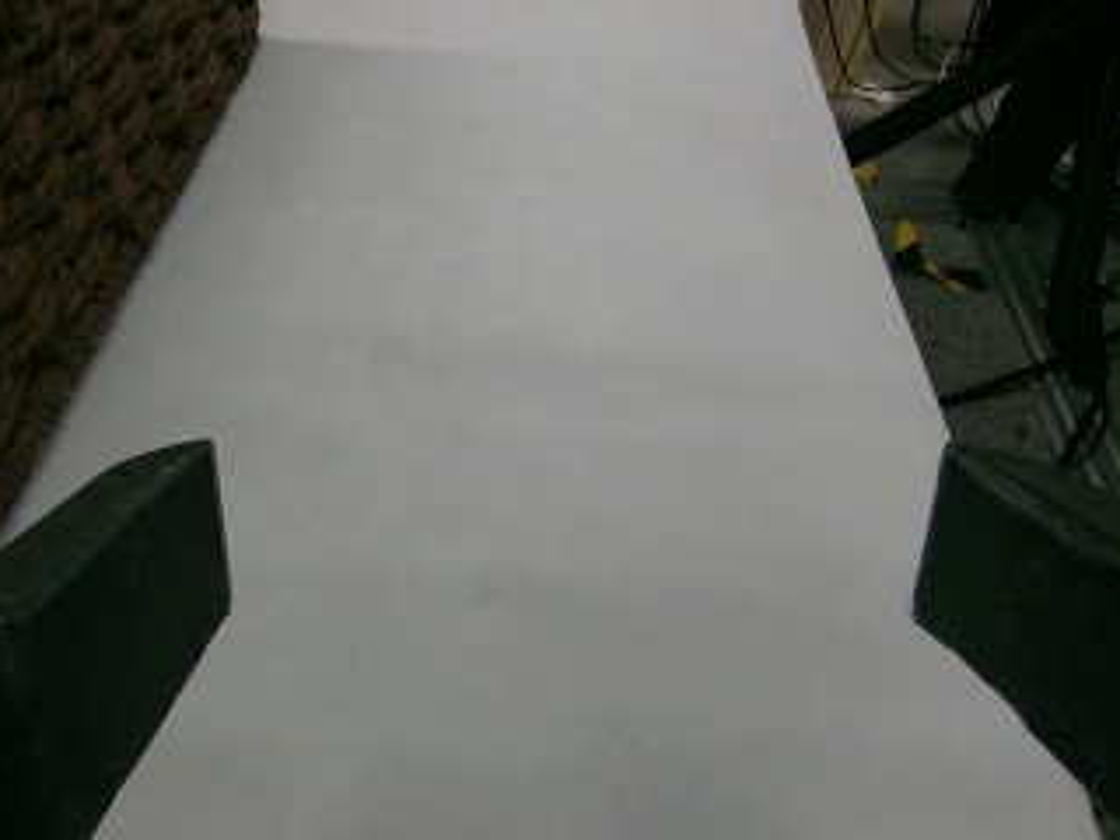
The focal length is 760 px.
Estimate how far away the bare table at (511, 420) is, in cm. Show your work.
True size ≈ 21.7 cm
Opposite edges: (64, 420), (943, 420)
Size in the image = 943 − 64 = 879 px
Distance = focal length × true size ÷ size in the image = 760 × 21.7 ÷ 879 = 18.8 cm
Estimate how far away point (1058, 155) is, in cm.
111.4
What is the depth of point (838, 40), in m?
1.422
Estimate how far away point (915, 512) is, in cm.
17.4
